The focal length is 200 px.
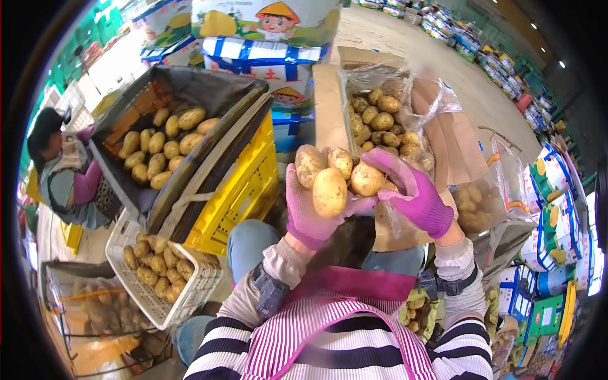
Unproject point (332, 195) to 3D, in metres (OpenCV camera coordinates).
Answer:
(0.028, -0.014, 0.282)

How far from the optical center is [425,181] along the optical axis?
0.784ft

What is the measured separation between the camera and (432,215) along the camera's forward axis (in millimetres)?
237

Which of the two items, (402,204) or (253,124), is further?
(253,124)

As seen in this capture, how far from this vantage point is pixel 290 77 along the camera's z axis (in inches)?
20.06

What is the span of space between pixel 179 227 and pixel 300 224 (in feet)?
0.828

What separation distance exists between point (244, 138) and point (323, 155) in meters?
0.191

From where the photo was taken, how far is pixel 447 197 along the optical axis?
1.474 feet

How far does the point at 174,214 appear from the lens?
0.959 ft

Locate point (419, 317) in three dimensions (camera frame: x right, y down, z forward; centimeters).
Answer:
(48.0, 50.9, 67.3)

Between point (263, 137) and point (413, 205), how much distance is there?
43.5 cm

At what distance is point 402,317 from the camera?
563 mm

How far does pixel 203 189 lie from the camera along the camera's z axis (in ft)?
1.133

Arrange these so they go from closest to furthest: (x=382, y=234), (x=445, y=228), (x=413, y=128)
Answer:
(x=445, y=228)
(x=382, y=234)
(x=413, y=128)

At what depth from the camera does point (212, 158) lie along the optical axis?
0.336 metres

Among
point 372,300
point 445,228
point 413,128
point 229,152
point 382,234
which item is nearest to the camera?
point 445,228

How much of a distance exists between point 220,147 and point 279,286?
280 mm

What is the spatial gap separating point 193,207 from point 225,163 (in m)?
0.114

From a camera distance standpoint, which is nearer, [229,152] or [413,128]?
[229,152]

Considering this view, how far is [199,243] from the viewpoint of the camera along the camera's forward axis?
43.5cm

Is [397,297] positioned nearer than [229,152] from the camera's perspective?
No

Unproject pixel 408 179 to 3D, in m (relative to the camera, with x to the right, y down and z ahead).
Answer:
(0.134, -0.036, 0.249)

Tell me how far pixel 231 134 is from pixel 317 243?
27.5cm
